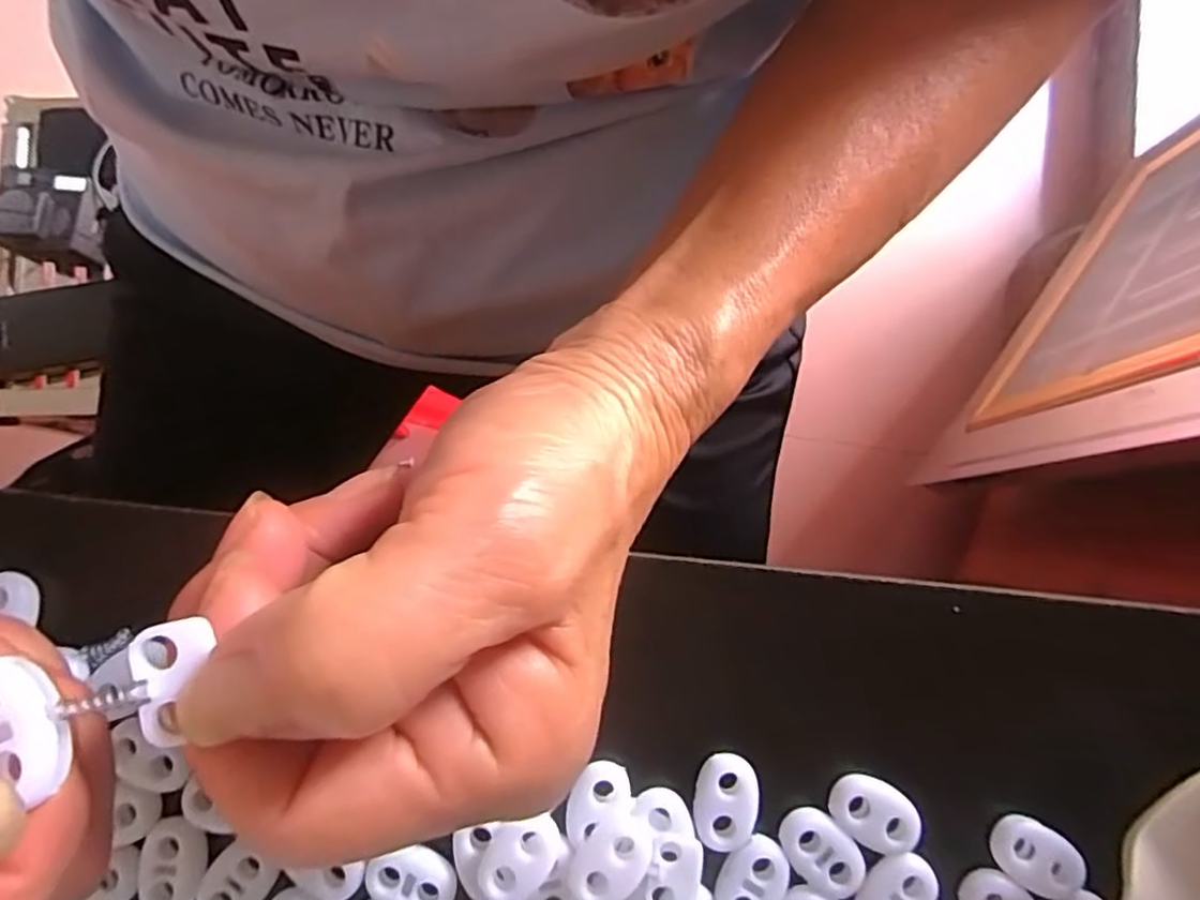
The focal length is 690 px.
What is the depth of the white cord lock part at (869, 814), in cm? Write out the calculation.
Edge pixels: (834, 784), (917, 845)
True size ≈ 2.6 cm
Size in the image = √((917 - 834)² + (845 - 784)²) = 103 px
Depth = focal length · true size / size in the image = 690 · 2.6 / 103 = 17.4 cm
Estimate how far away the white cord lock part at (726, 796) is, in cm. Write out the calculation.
Edge pixels: (731, 753), (719, 852)
True size ≈ 2.5 cm
Size in the image = √((731 - 719)² + (852 - 753)²) = 100 px
Depth = focal length · true size / size in the image = 690 · 2.5 / 100 = 17.2 cm
